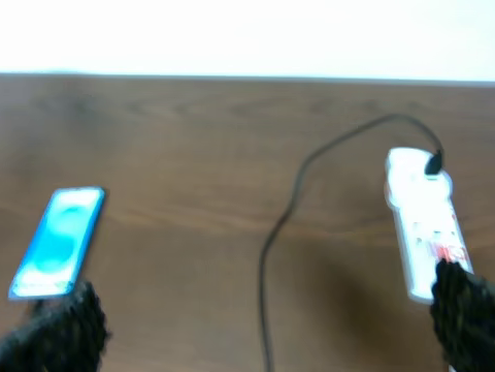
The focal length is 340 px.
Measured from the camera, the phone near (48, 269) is 0.404 meters away.
